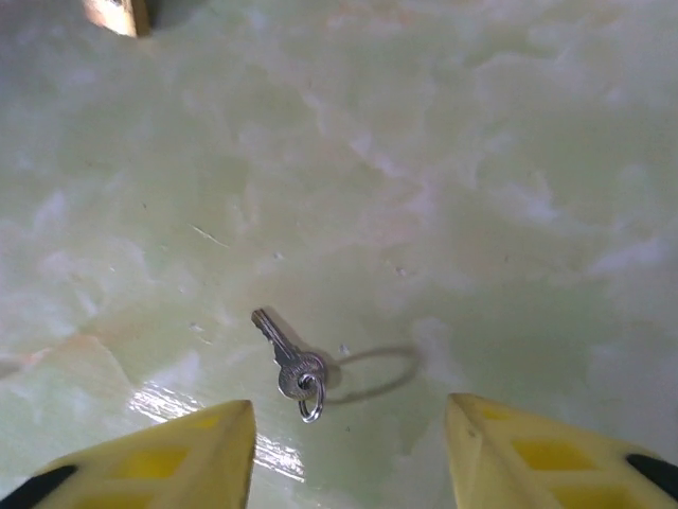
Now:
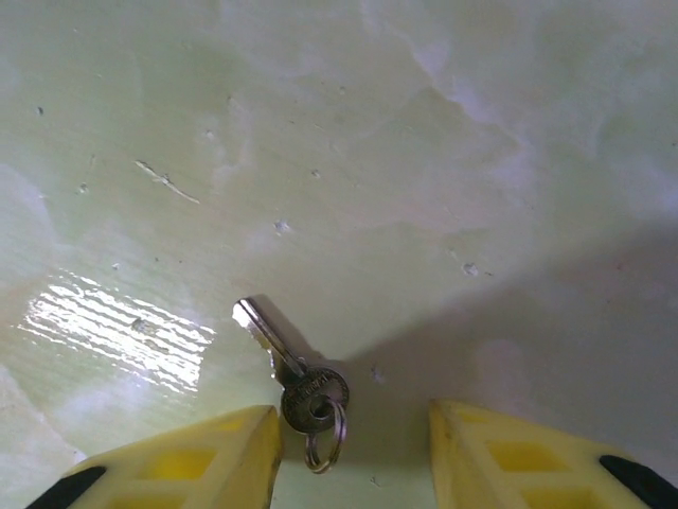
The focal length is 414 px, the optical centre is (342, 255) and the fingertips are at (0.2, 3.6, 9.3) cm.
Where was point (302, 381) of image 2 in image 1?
[293, 363]
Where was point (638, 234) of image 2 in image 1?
[515, 235]
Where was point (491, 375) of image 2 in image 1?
[423, 344]
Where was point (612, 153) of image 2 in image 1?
[488, 184]
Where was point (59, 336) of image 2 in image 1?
[147, 338]
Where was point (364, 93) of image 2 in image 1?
[322, 171]
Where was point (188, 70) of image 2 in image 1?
[222, 172]
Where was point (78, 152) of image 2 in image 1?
[163, 225]
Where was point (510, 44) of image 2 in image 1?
[409, 130]
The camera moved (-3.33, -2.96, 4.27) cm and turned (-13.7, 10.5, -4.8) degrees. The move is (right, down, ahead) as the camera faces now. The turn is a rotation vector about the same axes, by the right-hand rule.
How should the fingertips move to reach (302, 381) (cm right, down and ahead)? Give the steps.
Match in image 1: (293, 363)
Lens distortion: small
Corrected for the turn = (293, 363) rotated by (13.7, -10.5, 4.8) degrees = (211, 256)
Shift in y = 256 − 381 = -125 px
Pixels from centre = 256 − 255 = 1 px
Depth = (focal length × move down − pixels from centre × move ahead) ÷ shift = (414 × (-2.96) − 1 × 4.27) ÷ (-125) = (-1225.44 − 4.27) ÷ (-125) = -1229.71 ÷ (-125) = 9.8 cm
Right of the camera = (x − centre x) × depth ÷ focal length = (302 − 342) × 9.8 ÷ 414 = -0.9 cm
Down from the camera = (y − centre y) × depth ÷ focal length = (381 − 255) × 9.8 ÷ 414 = 3.0 cm
Offset = (right, down, depth) − fingertips = (-0.9, 3.0, 9.8) − (0.2, 3.6, 9.3) = (-1.1, -0.6, 0.5) cm
If I closed now, would that point be between the fingertips? maybe
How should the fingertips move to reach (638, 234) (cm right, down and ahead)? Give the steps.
Match in image 1: (515, 235)
Lens distortion: small
Corrected for the turn = (515, 235) rotated by (13.7, -10.5, 4.8) degrees = (441, 148)
Shift in x = 441 − 638 = -197 px
Pixels from centre = 441 − 342 = 99 px
Depth = (focal length × move right − pixels from centre × move ahead) ÷ shift = (414 × (-3.33) − 99 × 4.27) ÷ (-197) = (-1378.62 − 422.73) ÷ (-197) = -1801.35 ÷ (-197) = 9.1 cm
Right of the camera = (x − centre x) × depth ÷ focal length = (638 − 342) × 9.1 ÷ 414 = 6.5 cm
Down from the camera = (y − centre y) × depth ÷ focal length = (234 − 255) × 9.1 ÷ 414 = -0.5 cm
Offset = (right, down, depth) − fingertips = (6.5, -0.5, 9.1) − (0.2, 3.6, 9.3) = (6.3, -4.1, -0.2) cm
If I closed now, would that point be between the fingertips? no
